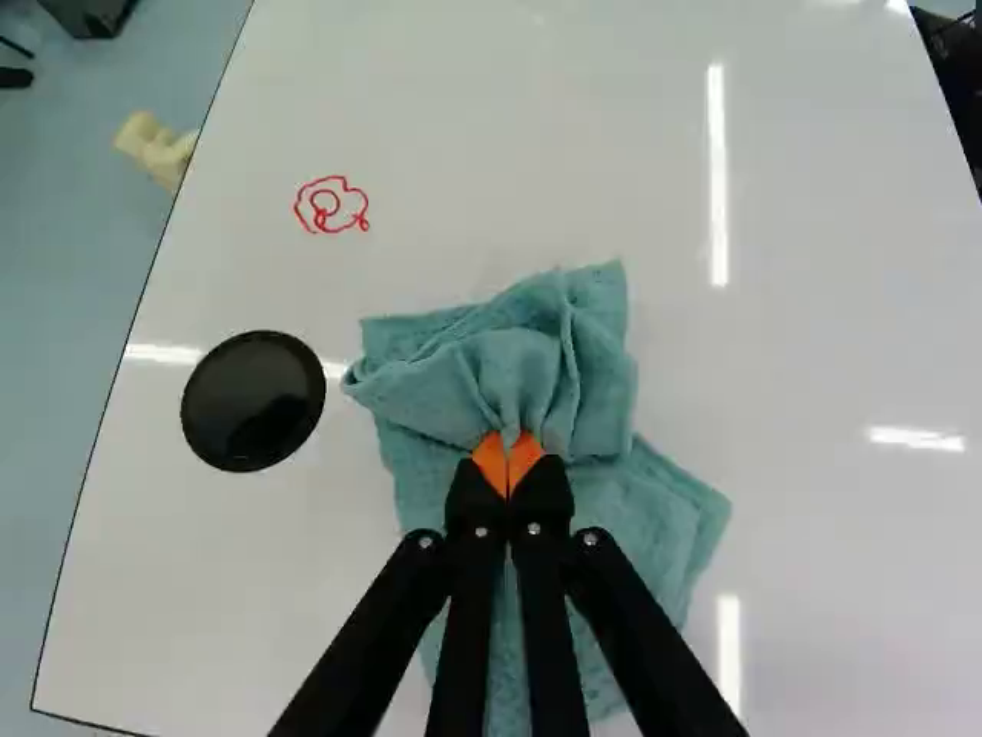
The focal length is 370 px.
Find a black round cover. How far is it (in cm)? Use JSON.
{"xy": [253, 401], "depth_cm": 22.6}
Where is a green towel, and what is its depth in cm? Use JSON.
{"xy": [530, 384], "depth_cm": 16.5}
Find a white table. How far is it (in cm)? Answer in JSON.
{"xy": [461, 138], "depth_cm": 27.3}
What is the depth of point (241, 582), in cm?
20.1
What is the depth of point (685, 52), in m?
0.292
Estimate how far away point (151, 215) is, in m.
1.141
